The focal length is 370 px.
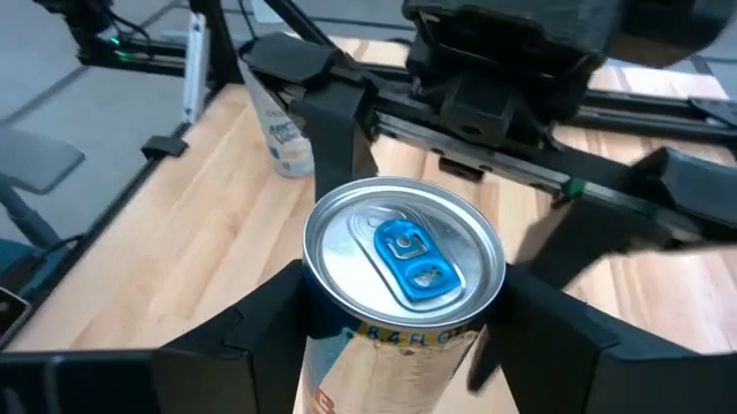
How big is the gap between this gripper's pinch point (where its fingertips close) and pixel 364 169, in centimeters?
6.4

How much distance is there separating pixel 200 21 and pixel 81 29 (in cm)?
24.1

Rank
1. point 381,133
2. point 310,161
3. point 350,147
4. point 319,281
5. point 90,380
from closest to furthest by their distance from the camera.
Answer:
point 90,380, point 319,281, point 350,147, point 381,133, point 310,161

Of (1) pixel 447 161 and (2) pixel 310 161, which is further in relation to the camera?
(2) pixel 310 161

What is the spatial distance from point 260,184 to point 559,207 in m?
0.383

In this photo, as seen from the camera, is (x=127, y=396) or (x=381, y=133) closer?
(x=127, y=396)

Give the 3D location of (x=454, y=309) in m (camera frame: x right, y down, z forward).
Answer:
(0.020, 0.023, 0.085)

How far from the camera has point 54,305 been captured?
14.11 inches

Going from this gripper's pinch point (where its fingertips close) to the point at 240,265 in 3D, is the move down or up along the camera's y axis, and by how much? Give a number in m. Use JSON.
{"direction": "down", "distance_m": 0.040}

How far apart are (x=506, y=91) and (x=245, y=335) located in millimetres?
112

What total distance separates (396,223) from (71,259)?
1.426ft

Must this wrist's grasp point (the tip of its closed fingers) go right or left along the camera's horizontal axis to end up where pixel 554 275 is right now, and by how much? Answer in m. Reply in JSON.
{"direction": "right", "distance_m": 0.056}

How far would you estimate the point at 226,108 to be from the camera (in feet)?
1.836

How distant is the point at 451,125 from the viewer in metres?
0.137

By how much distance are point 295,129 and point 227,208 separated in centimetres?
12.4

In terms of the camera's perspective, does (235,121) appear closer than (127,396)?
No

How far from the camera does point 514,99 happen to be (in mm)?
127

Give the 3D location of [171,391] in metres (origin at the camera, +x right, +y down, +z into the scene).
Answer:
(-0.021, 0.020, 0.040)

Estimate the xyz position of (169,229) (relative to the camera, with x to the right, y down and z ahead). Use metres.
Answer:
(-0.220, 0.023, 0.416)

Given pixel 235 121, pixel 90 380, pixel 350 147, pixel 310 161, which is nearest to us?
pixel 90 380

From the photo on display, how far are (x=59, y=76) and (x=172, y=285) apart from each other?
2.350 metres

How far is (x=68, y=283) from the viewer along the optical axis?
0.373m

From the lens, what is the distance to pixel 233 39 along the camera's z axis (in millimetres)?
602

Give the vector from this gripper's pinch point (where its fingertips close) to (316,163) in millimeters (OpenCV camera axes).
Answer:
(-31, -37, 41)

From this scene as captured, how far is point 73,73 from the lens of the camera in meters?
2.068

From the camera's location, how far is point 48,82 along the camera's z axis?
77.81 inches

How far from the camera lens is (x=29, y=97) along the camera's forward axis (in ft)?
6.186
